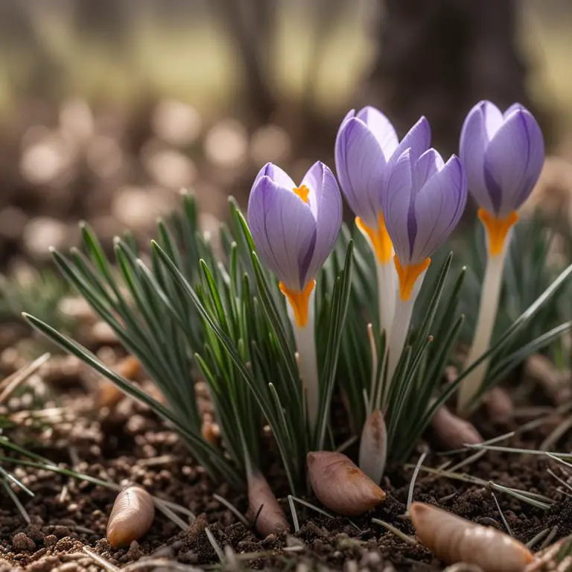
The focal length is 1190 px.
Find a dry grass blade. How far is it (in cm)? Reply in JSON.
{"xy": [493, 485], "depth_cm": 38.5}
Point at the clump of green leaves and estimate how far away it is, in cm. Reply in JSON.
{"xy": [210, 338], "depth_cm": 39.3}
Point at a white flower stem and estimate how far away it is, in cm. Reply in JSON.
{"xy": [483, 329], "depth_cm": 42.2}
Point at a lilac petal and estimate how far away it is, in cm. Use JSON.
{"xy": [322, 215], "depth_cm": 35.7}
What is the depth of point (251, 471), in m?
0.41
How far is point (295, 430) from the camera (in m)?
0.40
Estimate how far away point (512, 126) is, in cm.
38.1
